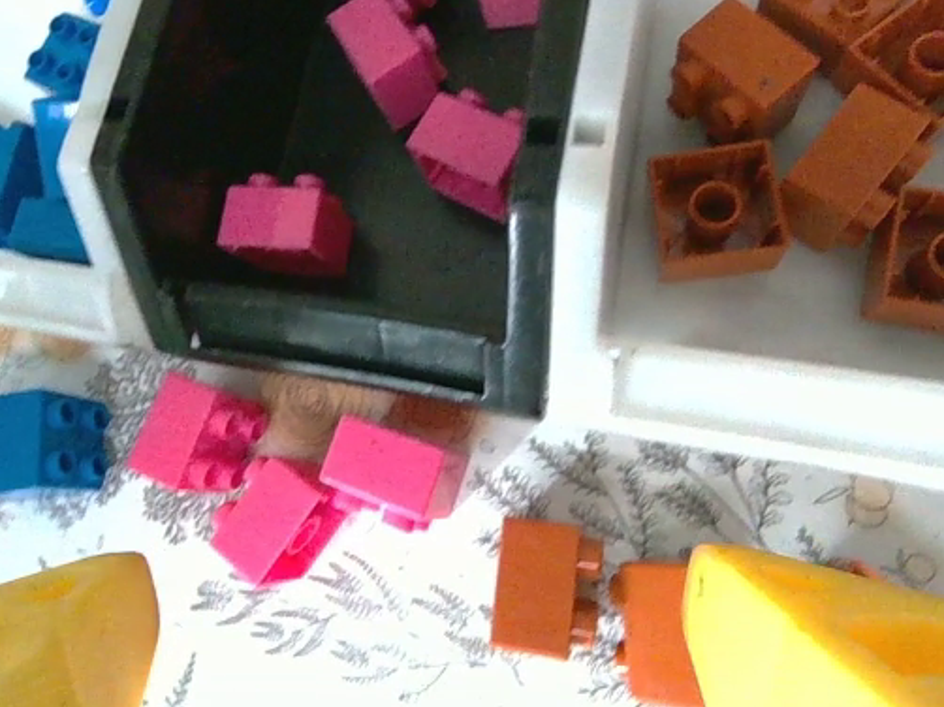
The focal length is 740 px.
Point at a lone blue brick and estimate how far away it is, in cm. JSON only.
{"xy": [21, 440], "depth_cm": 23.1}
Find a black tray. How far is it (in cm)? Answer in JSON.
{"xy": [256, 83], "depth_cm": 24.3}
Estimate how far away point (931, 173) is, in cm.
20.5
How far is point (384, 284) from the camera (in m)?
0.241
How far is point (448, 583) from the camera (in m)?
0.215
